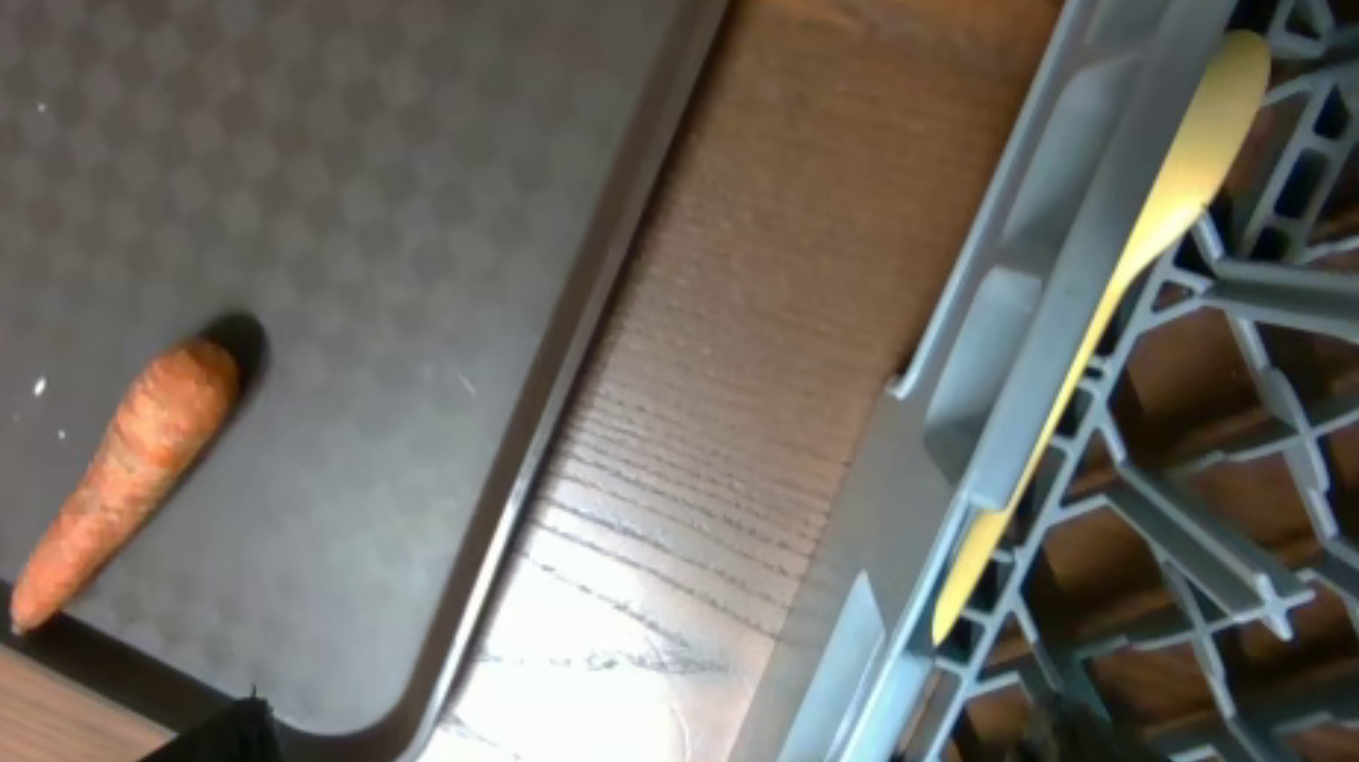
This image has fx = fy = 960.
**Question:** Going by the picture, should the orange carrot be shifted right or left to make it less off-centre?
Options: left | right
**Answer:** right

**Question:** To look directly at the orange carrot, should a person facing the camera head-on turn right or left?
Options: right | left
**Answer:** right

